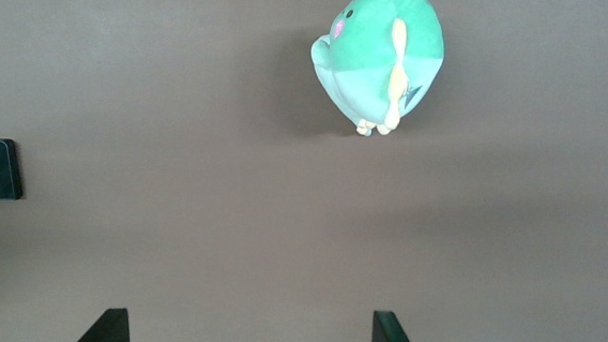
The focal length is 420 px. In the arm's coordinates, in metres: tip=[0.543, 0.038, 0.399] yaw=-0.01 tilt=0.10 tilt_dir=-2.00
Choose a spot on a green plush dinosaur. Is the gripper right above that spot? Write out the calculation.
Green plush dinosaur: pixel (378, 60)
Spot straight below the gripper: (283, 152)
Offset right in the image ≈ 0.087 m
Offset up in the image ≈ 0.110 m
Image right, in the arm's axes = (cos(yaw), sin(yaw)) = (cos(-0.01), sin(-0.01)) = (1.000, -0.010)
Image up, in the arm's axes = (-sin(yaw), cos(yaw)) = (0.010, 1.000)
Move = offset right · image right + offset up · image up = 0.087 · (1.000, -0.010) + 0.110 · (0.010, 1.000) = (0.088, 0.109) m
New position = tip + move = (0.543, 0.038) + (0.088, 0.109) = (0.631, 0.147) m
Length of the move = √(0.088² + 0.109²) = 0.140 m
Lined up (within 0.02 m)? 0.140 ≥ 0.02, so no
